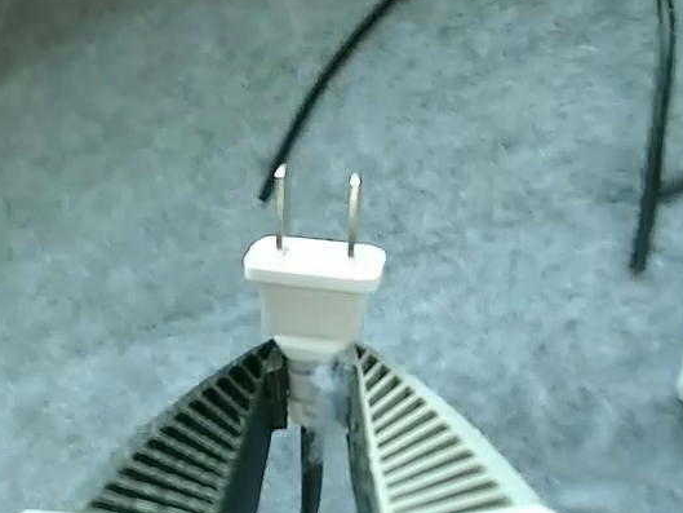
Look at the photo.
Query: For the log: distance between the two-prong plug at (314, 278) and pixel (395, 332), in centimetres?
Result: 9.1
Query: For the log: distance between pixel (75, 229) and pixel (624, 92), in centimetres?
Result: 23.2
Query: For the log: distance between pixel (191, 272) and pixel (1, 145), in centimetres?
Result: 16.0
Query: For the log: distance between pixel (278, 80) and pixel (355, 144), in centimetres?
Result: 5.4
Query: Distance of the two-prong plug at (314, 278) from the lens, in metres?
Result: 0.109
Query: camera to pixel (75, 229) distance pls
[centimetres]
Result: 26.9
